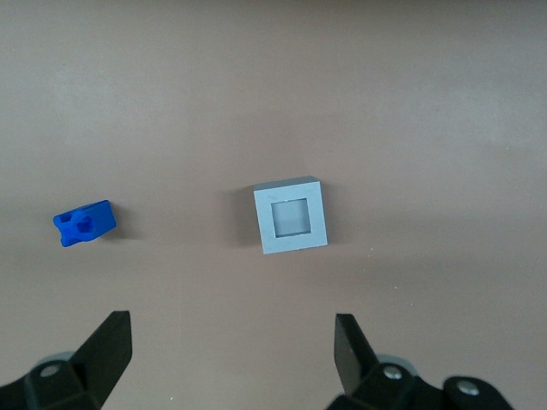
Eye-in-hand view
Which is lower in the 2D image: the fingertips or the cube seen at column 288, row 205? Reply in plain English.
The fingertips are lower in the 2D image.

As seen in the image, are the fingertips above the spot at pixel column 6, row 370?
Yes.

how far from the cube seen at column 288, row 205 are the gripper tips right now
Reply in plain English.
About 336 millimeters from the cube seen at column 288, row 205.

